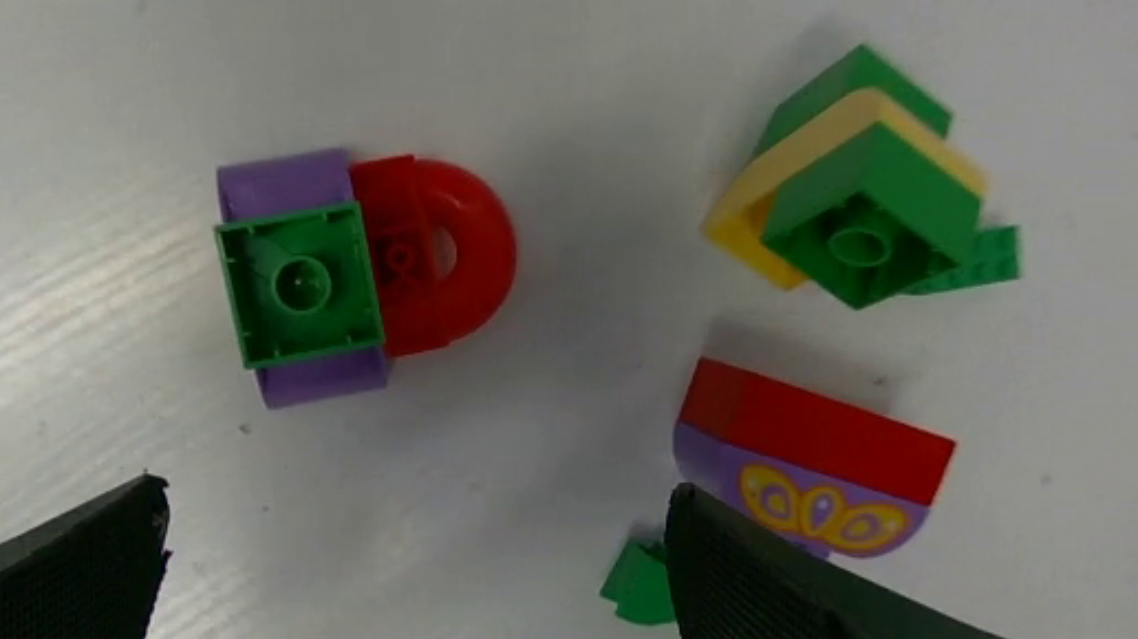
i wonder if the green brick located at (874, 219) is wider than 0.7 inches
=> yes
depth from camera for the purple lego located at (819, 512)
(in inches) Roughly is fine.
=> about 9 inches
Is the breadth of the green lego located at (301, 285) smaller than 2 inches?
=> yes
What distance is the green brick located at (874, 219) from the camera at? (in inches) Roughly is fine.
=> about 7 inches
